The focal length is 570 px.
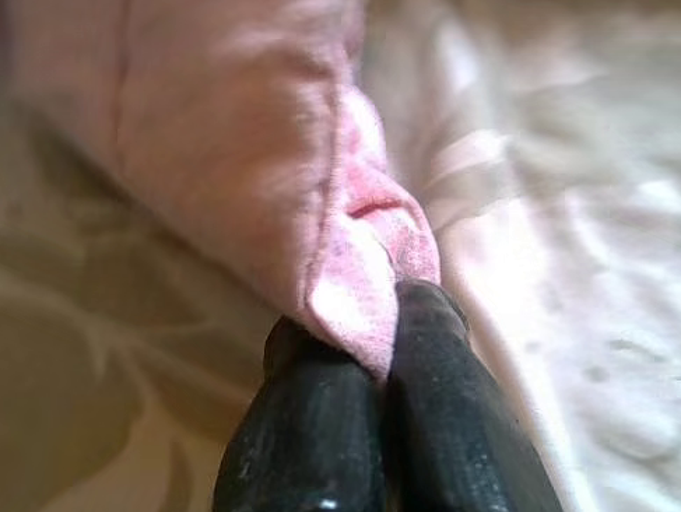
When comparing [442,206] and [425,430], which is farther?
[442,206]

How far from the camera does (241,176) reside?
0.236 ft

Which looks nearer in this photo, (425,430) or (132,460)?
(425,430)

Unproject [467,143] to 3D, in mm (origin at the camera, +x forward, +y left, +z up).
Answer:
(143, -32, 28)

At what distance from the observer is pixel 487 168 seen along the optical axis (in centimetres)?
14.2

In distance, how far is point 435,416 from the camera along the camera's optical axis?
2.24 inches

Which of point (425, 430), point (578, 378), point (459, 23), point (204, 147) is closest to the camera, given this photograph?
point (425, 430)

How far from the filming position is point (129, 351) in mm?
108

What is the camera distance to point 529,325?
128 millimetres

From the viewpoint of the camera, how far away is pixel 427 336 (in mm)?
66

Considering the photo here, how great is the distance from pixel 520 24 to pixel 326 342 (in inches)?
5.32

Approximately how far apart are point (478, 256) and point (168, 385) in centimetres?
7.4

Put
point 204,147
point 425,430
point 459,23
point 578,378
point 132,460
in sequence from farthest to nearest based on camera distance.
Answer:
1. point 459,23
2. point 578,378
3. point 132,460
4. point 204,147
5. point 425,430

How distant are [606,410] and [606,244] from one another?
0.043 meters

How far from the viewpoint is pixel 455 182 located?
13.8 centimetres

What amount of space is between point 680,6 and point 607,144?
65 millimetres

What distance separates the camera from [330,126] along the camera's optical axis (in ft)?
0.228

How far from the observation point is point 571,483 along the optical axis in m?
0.117

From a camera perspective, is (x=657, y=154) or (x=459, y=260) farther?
(x=657, y=154)

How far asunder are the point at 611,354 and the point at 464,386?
0.288ft

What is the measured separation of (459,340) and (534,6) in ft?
0.447

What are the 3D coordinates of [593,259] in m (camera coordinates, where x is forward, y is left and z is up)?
(0.140, -0.063, -0.001)

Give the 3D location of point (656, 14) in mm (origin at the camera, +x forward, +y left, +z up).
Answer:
(177, -99, 75)
